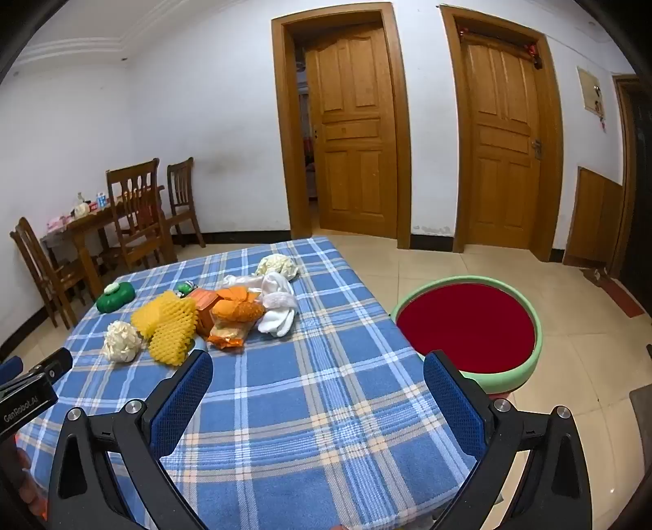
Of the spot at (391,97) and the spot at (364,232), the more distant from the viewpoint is the spot at (364,232).
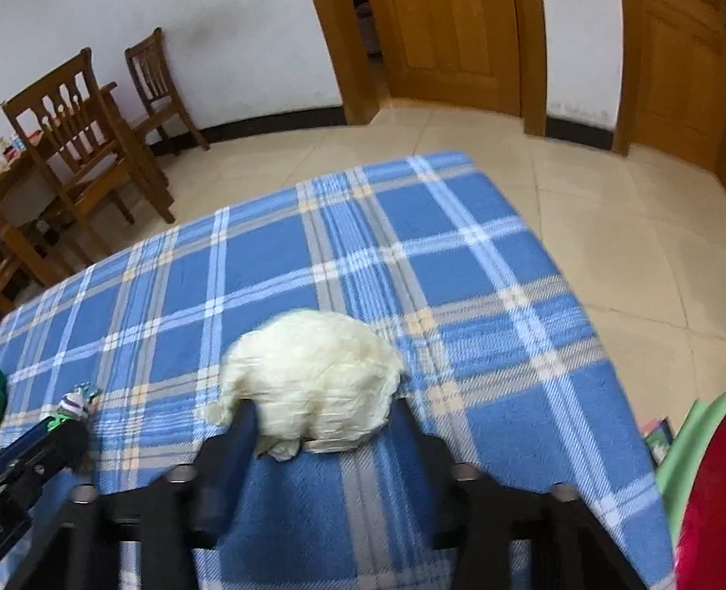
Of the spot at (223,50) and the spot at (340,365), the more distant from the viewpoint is the spot at (223,50).
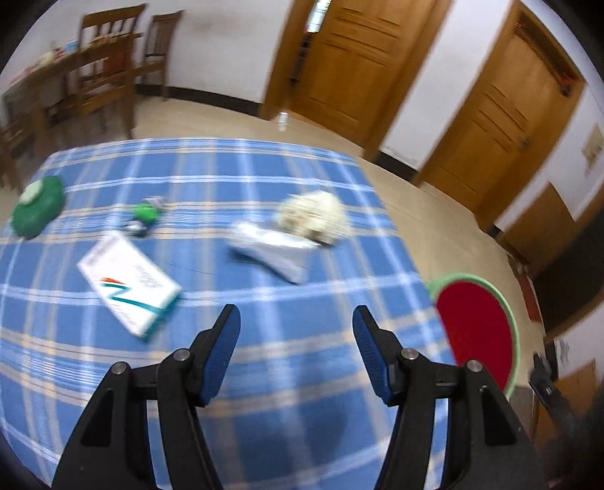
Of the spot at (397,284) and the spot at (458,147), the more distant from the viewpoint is the spot at (458,147).
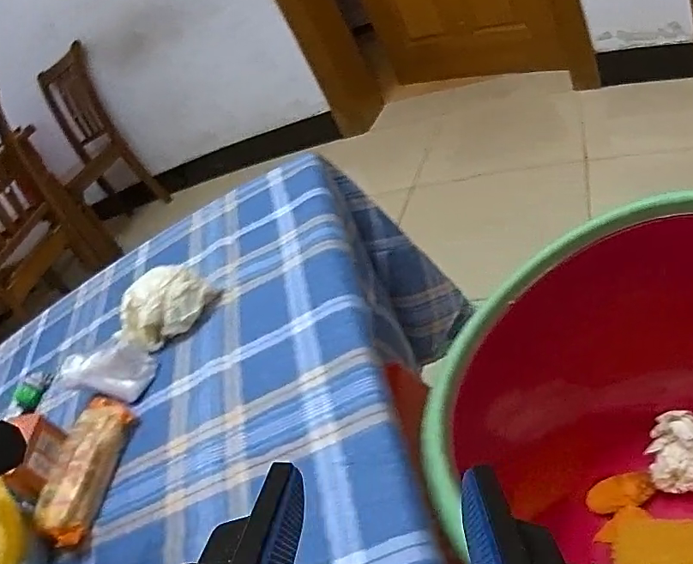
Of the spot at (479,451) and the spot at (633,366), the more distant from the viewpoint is the spot at (633,366).
